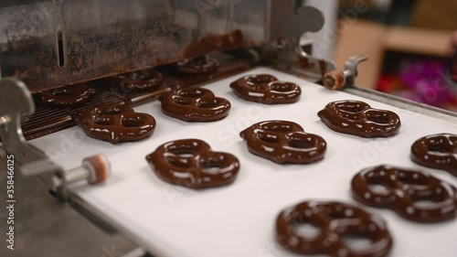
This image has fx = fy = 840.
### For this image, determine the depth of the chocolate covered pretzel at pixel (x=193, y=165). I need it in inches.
Looks like 25.0 in.

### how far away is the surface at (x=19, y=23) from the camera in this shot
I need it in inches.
Roughly 26.3 in from the viewpoint.

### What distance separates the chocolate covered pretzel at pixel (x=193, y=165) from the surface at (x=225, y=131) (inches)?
They're about 3.2 in apart.

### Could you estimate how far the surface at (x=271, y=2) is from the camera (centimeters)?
The camera is 84.7 cm from the surface at (x=271, y=2).

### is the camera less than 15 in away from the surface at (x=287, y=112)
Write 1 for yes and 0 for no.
0

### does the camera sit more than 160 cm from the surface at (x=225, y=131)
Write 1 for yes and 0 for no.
0

